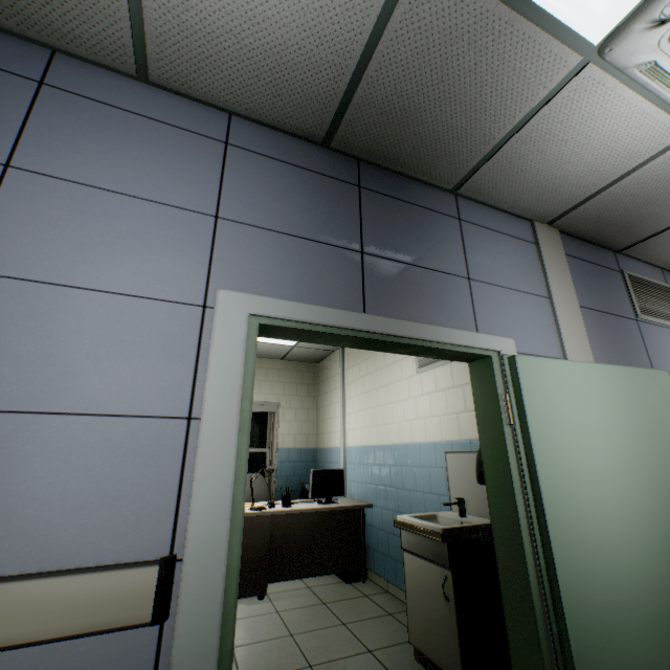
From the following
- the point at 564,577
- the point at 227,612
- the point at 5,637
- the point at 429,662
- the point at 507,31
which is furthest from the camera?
the point at 429,662

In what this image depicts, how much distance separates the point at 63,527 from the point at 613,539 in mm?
2595

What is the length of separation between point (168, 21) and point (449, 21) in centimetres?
125

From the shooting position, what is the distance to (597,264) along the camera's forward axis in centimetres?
303

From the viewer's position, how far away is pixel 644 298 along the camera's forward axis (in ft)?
10.4

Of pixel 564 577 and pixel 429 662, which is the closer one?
pixel 564 577

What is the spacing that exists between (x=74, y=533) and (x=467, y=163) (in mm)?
2732

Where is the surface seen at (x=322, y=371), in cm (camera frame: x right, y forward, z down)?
(-24, 673, 73)

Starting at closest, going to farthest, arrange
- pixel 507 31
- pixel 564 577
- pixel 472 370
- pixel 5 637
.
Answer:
pixel 5 637 < pixel 507 31 < pixel 564 577 < pixel 472 370

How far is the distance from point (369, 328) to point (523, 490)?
125 cm

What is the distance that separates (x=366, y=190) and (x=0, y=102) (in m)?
1.79

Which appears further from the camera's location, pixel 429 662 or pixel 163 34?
pixel 429 662

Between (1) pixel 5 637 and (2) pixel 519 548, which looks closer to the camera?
(1) pixel 5 637

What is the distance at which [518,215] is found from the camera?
270 centimetres

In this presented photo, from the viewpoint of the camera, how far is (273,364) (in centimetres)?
673

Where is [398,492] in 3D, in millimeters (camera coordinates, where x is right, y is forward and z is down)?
(741, 3918, 1843)

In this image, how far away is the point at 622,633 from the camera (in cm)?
169

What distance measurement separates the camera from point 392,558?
387 cm

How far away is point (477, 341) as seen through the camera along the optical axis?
81.7 inches

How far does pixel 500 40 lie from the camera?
1560mm

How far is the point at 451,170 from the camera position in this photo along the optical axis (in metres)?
2.27

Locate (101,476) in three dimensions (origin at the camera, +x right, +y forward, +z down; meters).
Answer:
(-0.82, 1.18, 0.50)

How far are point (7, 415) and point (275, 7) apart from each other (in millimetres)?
1907
